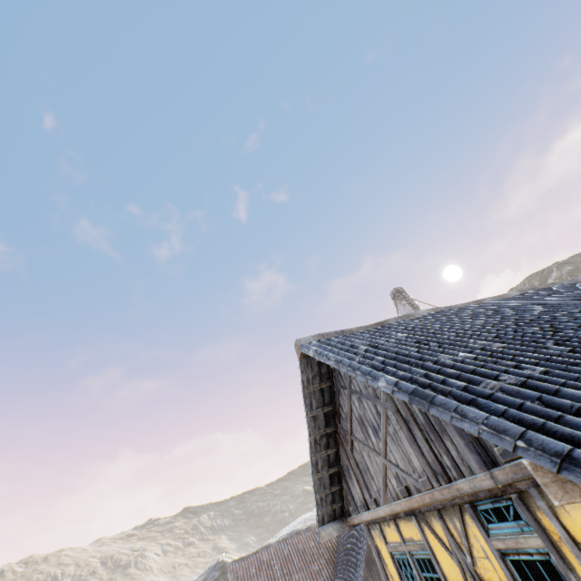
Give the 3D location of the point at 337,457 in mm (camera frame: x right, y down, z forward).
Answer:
(1027, 3660, 6383)

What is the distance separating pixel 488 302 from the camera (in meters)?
7.05

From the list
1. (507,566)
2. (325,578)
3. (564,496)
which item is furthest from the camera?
(325,578)

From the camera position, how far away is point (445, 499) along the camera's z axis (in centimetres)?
340

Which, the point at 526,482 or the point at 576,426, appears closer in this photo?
the point at 576,426

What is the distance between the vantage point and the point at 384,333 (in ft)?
18.2

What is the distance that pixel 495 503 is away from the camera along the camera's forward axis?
3125 millimetres

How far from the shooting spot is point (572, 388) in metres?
2.32

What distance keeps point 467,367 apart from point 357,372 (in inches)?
47.4

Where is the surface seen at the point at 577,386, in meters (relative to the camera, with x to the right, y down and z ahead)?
(2.28, 0.76, 2.30)

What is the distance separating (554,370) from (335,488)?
18.0 feet

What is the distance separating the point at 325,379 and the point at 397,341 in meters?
1.97

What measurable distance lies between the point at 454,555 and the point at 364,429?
6.08 feet

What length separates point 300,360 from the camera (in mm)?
5797

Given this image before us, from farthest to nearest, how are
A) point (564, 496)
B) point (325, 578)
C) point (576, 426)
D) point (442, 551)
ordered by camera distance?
point (325, 578) > point (442, 551) > point (576, 426) > point (564, 496)

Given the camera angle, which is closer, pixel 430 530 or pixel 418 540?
pixel 430 530

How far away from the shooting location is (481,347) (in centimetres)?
368

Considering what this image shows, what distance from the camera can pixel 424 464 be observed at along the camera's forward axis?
3672 mm

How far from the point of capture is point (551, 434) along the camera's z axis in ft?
5.97

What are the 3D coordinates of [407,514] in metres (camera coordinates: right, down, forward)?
(1.86, 3.57, 4.64)

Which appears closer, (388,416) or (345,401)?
(388,416)

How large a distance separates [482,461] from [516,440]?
134cm

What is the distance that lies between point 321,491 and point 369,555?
12038 mm
